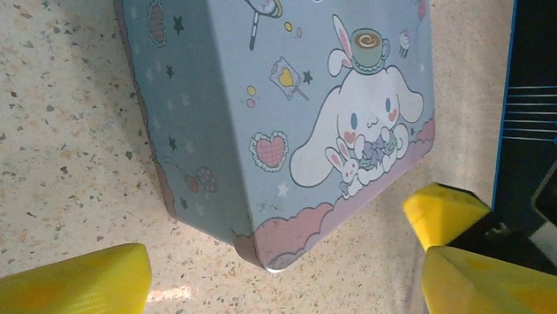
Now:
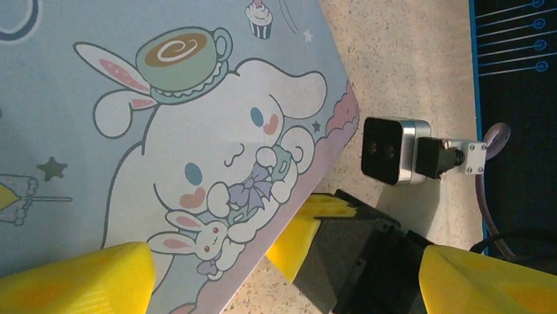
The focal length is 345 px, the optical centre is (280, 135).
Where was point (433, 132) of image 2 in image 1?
[465, 171]
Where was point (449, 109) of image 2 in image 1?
[478, 156]
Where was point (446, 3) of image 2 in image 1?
[490, 68]
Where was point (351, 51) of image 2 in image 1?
hidden
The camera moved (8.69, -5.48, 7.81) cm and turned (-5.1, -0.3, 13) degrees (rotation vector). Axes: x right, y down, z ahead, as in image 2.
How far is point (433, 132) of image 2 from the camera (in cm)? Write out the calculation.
Match in image 1: (465, 171)
Lens distortion: small
Without the rotation = (465, 171) rotated by (5.1, 0.3, -13) degrees = (467, 98)
Shift in x = 467 − 433 = 34 px
Pixels from centre = 467 − 280 = 187 px
Depth = (focal length × move right − pixels from centre × move ahead) ÷ shift = (345 × 8.69 − 187 × 7.81) ÷ 34 = (2998.05 − 1460.47) ÷ 34 = 1537.58 ÷ 34 = 45.2 cm
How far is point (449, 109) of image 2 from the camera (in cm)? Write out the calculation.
Match in image 1: (478, 156)
Lens distortion: small
Without the rotation = (478, 156) rotated by (5.1, 0.3, -13) degrees = (477, 80)
Shift in y = 80 − 109 = -29 px
Pixels from centre = 80 − 135 = -55 px
Depth = (focal length × move down − pixels from centre × move ahead) ÷ shift = (345 × (-5.48) − (-55) × 7.81) ÷ (-29) = (-1890.6 − (-429.55)) ÷ (-29) = -1461.05 ÷ (-29) = 50.4 cm
